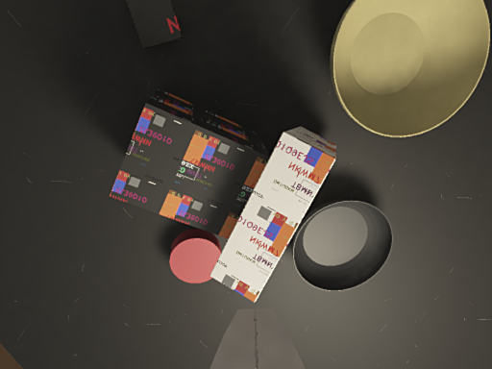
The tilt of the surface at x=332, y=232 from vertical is 90°.
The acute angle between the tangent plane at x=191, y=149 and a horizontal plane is 0°.
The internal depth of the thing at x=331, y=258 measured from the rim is 2.5 cm.
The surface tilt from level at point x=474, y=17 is 73°.
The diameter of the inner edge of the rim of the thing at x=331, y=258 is 11.5 cm.
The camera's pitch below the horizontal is 68°.
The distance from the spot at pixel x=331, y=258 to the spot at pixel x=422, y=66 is 23.6 cm.
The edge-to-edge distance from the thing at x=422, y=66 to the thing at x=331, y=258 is 7.8 cm.
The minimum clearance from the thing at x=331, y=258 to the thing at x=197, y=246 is 7.9 cm.
